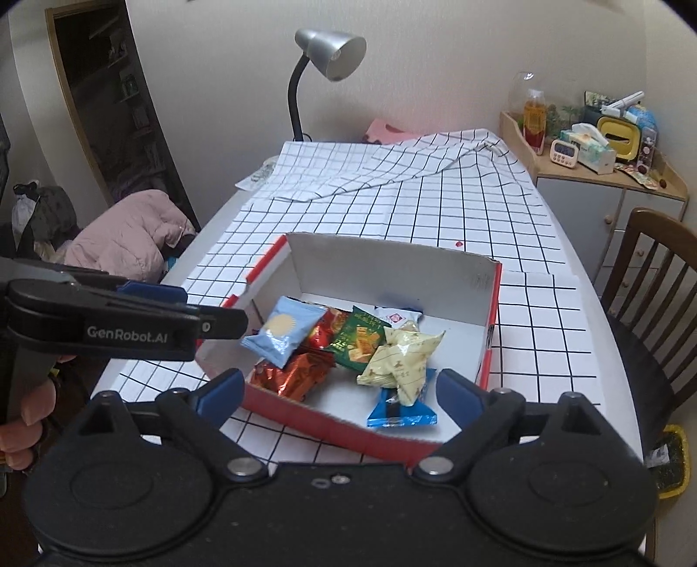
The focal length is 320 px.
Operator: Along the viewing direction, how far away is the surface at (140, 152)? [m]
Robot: ~2.770 m
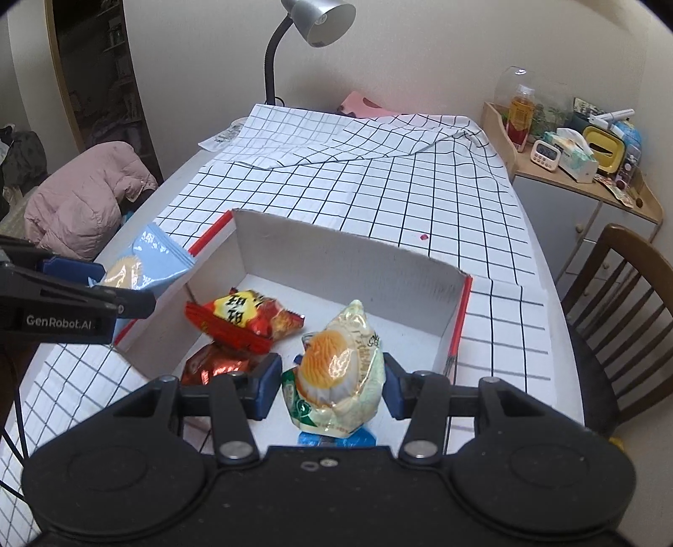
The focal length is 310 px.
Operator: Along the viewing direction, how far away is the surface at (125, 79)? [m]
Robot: ~2.011 m
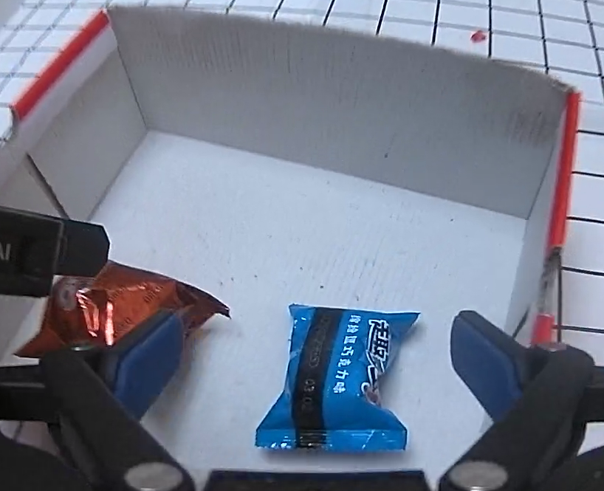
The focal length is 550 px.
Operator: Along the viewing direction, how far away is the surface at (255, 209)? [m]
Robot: ~0.349 m
